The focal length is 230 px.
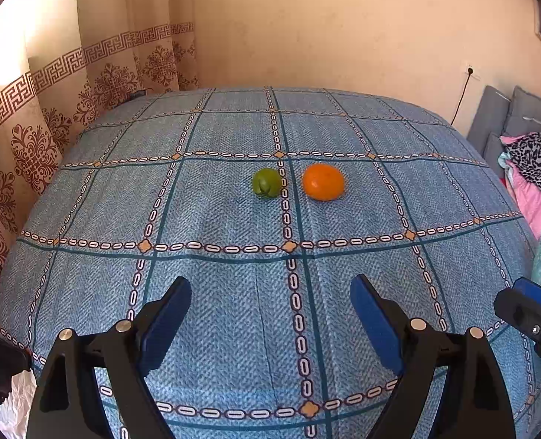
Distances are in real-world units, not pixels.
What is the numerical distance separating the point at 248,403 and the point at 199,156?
25.1 cm

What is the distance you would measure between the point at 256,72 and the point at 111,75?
2.344 ft

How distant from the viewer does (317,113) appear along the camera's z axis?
14.07 inches

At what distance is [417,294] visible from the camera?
160 mm

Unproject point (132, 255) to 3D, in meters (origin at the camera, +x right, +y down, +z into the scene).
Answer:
(-0.119, 0.031, 0.170)

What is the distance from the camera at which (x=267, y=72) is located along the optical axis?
92.3 cm

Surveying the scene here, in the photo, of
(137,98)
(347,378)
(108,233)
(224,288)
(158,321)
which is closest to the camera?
(158,321)

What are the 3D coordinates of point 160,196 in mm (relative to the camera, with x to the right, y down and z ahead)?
(-112, -23, 214)

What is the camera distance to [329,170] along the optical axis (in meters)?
0.212

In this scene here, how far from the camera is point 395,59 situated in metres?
0.801

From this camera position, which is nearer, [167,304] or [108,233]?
[167,304]

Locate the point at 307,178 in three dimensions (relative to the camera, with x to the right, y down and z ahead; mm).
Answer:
(35, -39, 214)

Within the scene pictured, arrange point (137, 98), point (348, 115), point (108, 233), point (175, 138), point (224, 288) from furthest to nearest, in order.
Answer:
point (137, 98) → point (348, 115) → point (175, 138) → point (108, 233) → point (224, 288)

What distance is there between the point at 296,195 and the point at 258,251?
76 mm

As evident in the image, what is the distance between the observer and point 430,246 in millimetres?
190

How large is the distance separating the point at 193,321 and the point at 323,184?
0.528ft

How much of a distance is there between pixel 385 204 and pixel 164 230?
221 millimetres

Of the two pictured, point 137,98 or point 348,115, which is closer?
point 348,115

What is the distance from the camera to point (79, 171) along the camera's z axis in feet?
0.772

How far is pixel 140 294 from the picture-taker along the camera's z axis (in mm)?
150

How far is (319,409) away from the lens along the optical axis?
108mm

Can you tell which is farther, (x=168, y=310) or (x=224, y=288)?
(x=224, y=288)

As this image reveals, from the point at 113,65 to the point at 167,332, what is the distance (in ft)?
2.043
